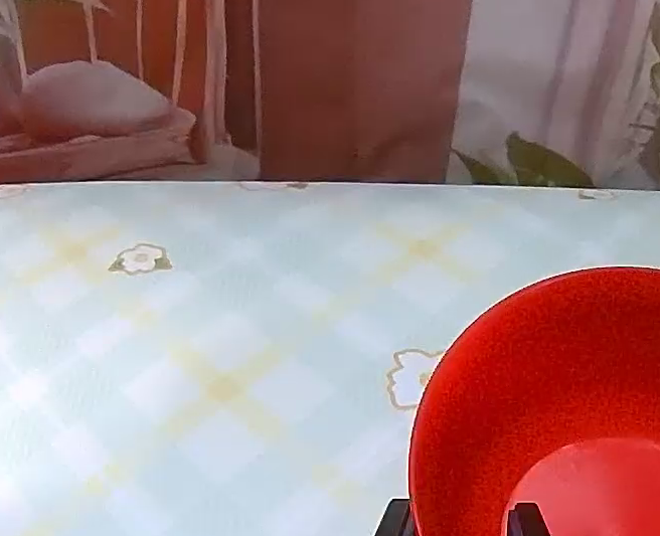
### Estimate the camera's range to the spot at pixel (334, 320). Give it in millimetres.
276

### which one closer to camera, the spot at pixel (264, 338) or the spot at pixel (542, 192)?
spot at pixel (264, 338)

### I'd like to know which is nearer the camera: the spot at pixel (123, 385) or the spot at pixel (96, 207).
spot at pixel (123, 385)

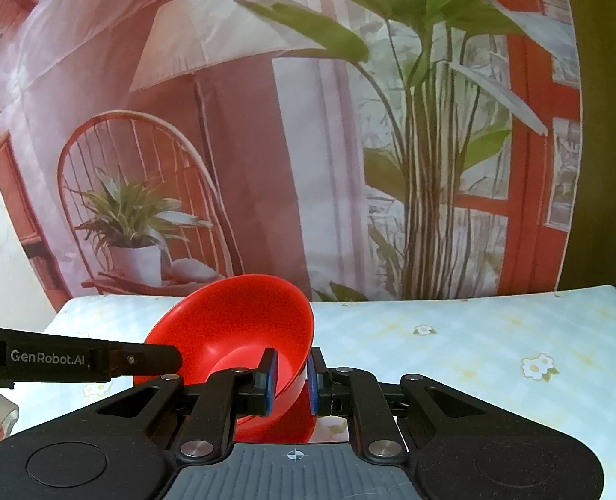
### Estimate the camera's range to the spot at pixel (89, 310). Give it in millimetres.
476

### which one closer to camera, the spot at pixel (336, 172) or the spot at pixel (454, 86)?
spot at pixel (454, 86)

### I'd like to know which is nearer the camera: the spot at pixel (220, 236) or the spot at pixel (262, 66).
spot at pixel (262, 66)

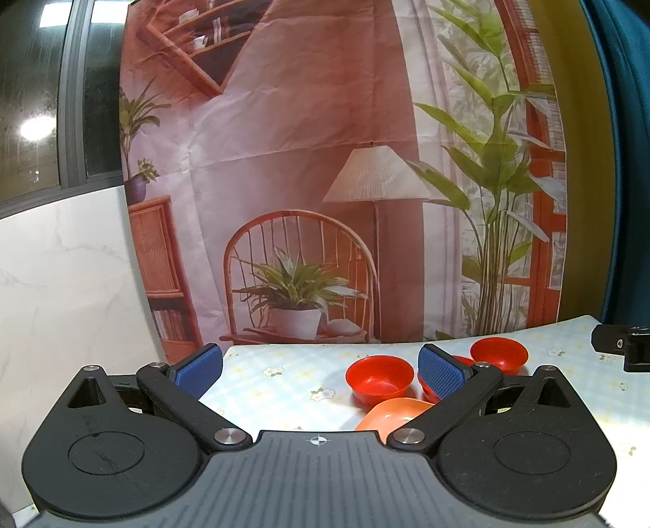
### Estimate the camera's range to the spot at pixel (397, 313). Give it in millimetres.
699

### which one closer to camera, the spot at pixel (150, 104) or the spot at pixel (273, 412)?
spot at pixel (273, 412)

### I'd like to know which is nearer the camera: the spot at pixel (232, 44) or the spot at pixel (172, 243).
spot at pixel (232, 44)

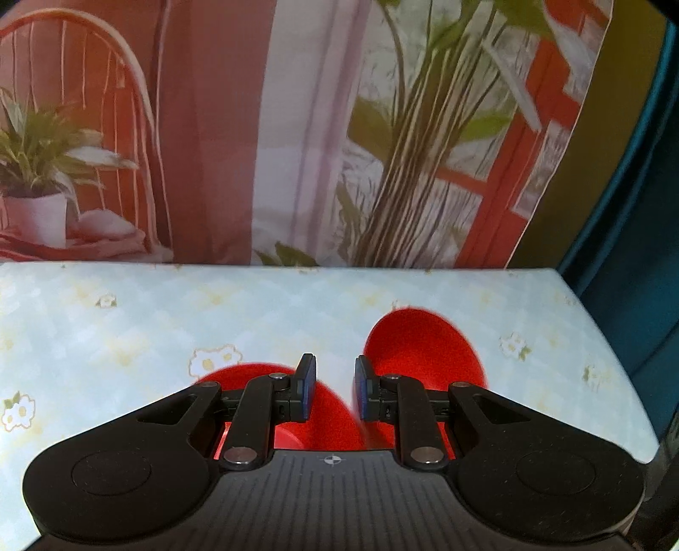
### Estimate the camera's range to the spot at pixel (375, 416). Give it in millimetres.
98

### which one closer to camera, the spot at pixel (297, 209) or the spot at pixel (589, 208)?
spot at pixel (297, 209)

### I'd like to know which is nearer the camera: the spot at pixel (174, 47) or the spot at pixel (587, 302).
spot at pixel (174, 47)

